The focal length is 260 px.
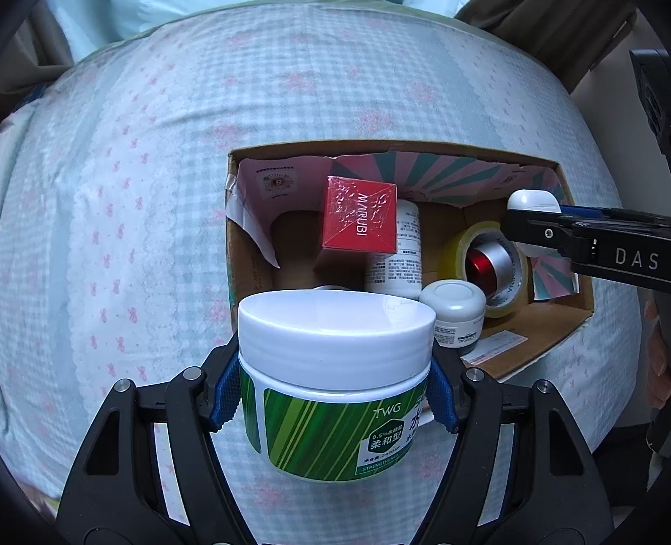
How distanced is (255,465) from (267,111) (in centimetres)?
40.5

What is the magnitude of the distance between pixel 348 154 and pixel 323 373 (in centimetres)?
15.2

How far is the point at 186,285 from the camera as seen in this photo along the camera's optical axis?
9.12 inches

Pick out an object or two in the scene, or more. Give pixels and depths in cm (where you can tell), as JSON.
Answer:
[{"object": "white bottle", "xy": [396, 260]}, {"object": "small white jar", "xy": [455, 310], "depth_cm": 18.2}, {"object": "open cardboard box", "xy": [584, 310]}, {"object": "yellow tape roll", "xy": [487, 268], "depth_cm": 22.3}, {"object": "green striped label", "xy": [317, 435], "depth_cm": 6.9}, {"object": "red carton", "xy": [360, 219], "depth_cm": 14.3}]

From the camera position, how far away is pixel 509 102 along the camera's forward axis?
33.4 centimetres

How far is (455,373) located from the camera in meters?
0.08

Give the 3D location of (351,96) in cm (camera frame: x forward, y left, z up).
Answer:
(28.9, -2.1, 23.1)

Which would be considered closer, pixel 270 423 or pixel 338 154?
pixel 270 423

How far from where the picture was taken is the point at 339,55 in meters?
0.30

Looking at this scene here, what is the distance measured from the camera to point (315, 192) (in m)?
0.21

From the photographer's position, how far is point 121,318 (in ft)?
0.72

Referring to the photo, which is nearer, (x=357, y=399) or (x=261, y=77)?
(x=357, y=399)

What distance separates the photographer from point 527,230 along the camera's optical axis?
5.20 inches

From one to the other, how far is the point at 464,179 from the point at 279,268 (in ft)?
0.63

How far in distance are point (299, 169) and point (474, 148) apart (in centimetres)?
14.1

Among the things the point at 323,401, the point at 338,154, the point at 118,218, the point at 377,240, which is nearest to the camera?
the point at 323,401

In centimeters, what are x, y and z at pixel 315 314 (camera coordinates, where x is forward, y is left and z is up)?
(8.5, 0.7, -1.4)

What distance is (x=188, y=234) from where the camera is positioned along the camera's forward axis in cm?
24.2
